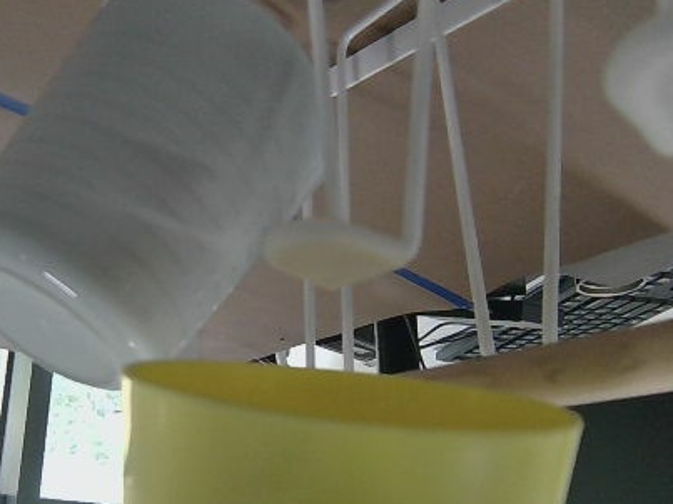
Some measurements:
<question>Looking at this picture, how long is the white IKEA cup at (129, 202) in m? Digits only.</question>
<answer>0.098</answer>
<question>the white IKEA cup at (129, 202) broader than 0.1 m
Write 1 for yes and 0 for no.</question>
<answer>0</answer>
